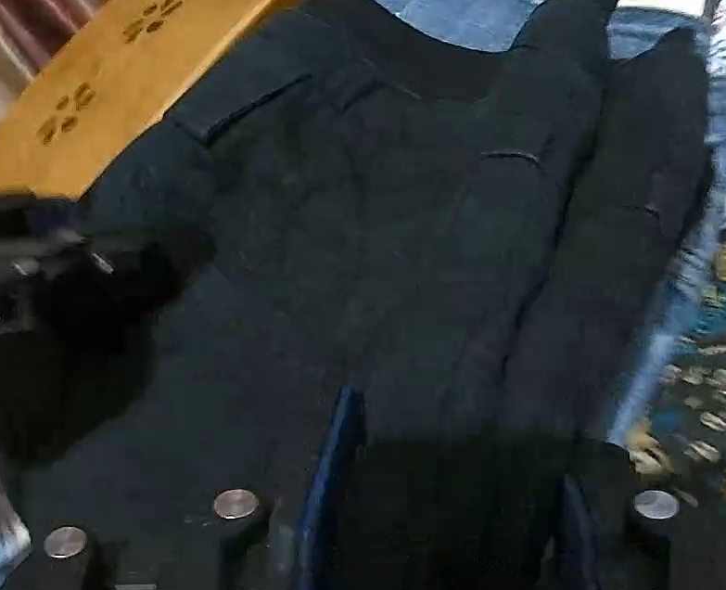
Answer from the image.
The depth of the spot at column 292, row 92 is 18.4 centimetres.
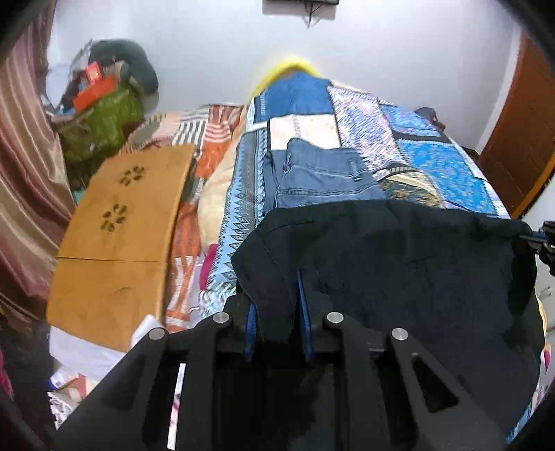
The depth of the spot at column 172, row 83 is 101.2 centimetres.
